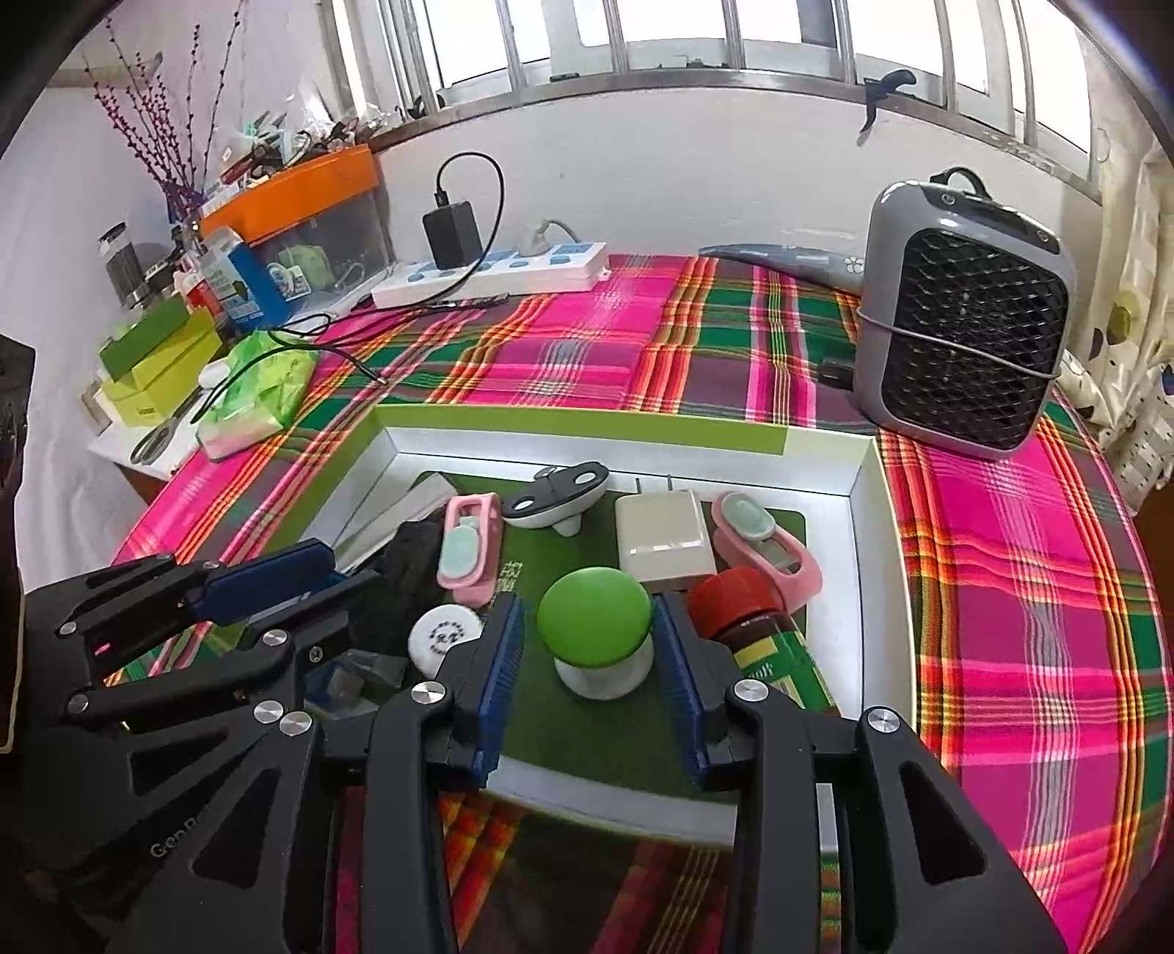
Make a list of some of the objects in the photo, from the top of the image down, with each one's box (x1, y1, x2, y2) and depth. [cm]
1. clear plastic storage box: [201, 146, 391, 314], 45.0 cm
2. black power adapter: [423, 187, 484, 270], 37.7 cm
3. white power strip: [372, 243, 608, 308], 35.5 cm
4. green plastic packet: [197, 329, 317, 461], 27.5 cm
5. cardboard box tray: [271, 405, 916, 845], 12.1 cm
6. pink peeler: [711, 492, 823, 614], 14.8 cm
7. pink peeler: [437, 493, 503, 609], 16.0 cm
8. green lid white jar: [537, 567, 654, 700], 11.3 cm
9. white round cap: [408, 604, 483, 680], 14.2 cm

